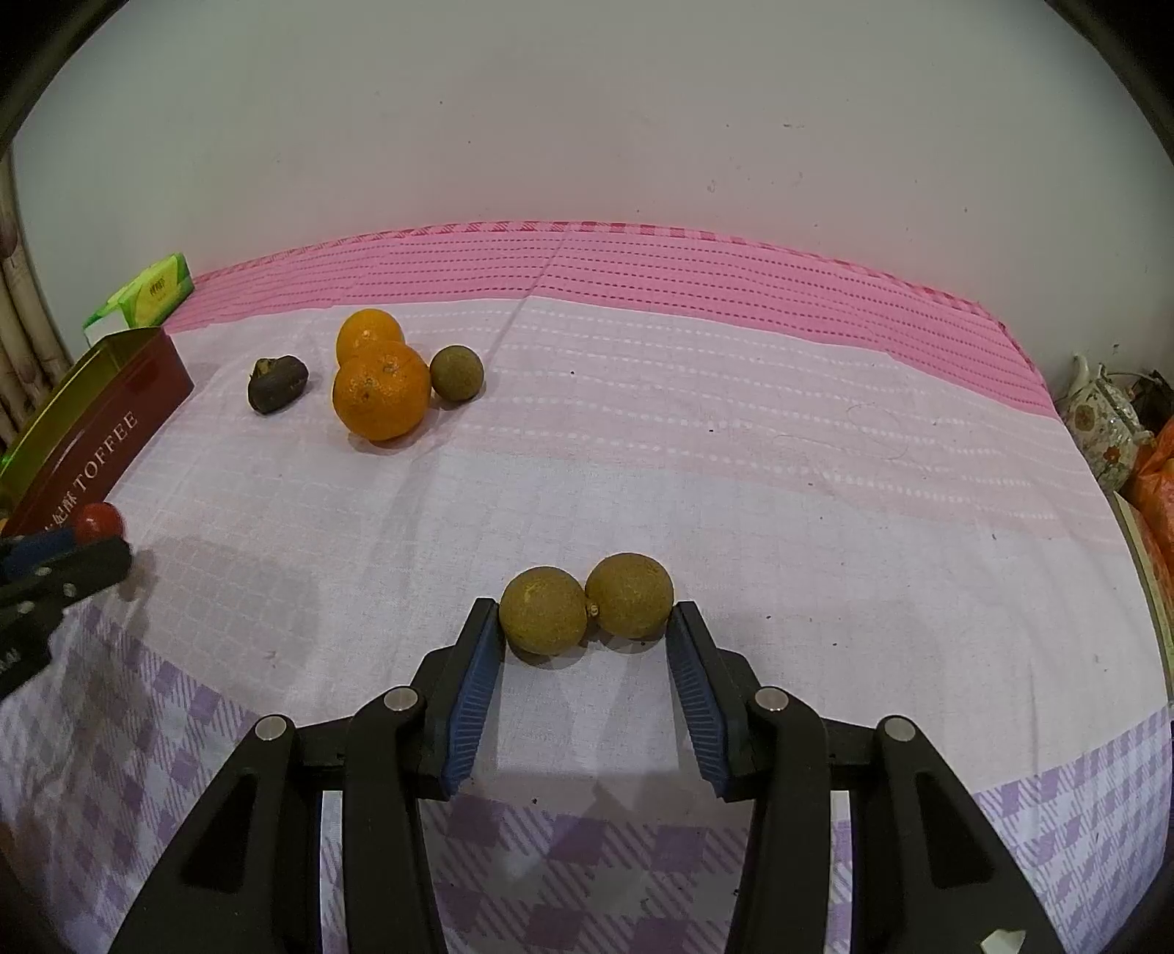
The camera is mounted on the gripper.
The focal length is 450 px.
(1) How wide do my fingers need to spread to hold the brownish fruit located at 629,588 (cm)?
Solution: 2.2 centimetres.
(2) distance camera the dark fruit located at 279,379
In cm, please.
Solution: 18.2 centimetres.
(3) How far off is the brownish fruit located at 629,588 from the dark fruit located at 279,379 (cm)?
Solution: 19.6 centimetres.
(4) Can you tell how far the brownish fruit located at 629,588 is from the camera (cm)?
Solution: 11.0 centimetres.
